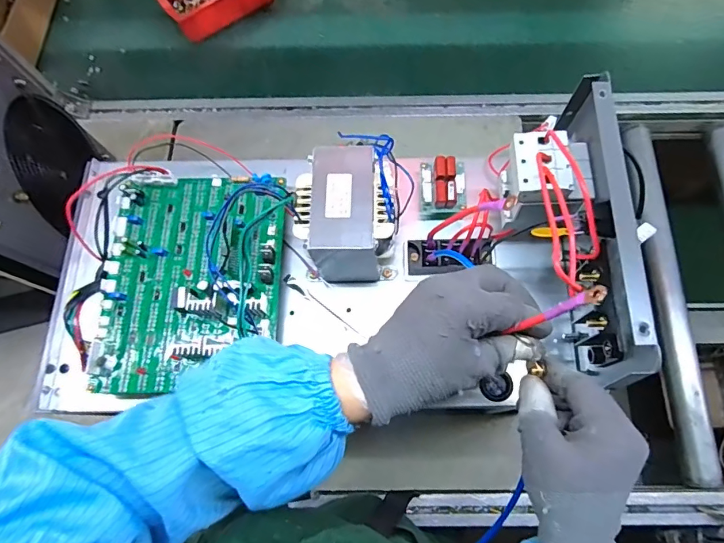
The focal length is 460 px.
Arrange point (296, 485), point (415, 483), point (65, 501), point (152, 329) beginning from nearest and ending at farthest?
point (65, 501)
point (296, 485)
point (152, 329)
point (415, 483)

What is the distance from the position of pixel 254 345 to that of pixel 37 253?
395 millimetres

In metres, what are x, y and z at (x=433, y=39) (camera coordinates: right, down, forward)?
(0.137, -0.432, 0.856)

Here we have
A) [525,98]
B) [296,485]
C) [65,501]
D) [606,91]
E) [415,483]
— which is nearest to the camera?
[65,501]

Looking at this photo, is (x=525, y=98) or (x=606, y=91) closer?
(x=606, y=91)

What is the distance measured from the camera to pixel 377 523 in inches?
16.59

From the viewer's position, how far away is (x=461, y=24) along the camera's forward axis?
2.819 feet

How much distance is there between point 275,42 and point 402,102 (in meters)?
0.272

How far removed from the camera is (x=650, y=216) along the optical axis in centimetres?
70.8

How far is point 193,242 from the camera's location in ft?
1.495

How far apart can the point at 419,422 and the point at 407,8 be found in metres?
0.750

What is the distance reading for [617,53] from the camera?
81.5cm

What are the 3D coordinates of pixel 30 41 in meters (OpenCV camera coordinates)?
(-0.577, -0.403, 0.876)

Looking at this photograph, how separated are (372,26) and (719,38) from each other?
64.1 centimetres

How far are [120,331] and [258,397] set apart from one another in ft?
0.759

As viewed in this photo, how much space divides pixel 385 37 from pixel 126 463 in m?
0.827

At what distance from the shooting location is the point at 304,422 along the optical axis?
26.6 cm

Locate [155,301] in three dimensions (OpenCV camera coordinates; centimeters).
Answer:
(-18.8, 2.8, 44.1)

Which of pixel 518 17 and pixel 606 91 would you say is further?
pixel 518 17

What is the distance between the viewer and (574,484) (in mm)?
270

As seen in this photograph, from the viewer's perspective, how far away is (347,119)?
0.802 m

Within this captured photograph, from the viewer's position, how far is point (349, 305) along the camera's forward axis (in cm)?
44.4

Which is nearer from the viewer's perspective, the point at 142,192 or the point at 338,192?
the point at 338,192
